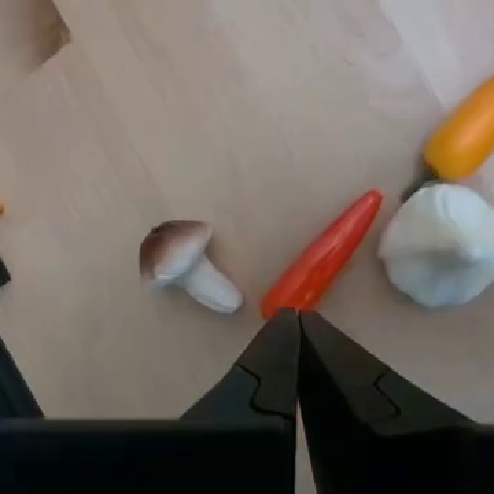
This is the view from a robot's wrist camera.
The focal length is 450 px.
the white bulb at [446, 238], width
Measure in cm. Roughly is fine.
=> 3 centimeters
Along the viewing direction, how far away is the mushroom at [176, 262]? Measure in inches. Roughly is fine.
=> 5 inches
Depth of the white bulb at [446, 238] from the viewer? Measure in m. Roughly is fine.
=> 0.12 meters
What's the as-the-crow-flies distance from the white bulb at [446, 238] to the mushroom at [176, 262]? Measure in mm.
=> 76 millimeters
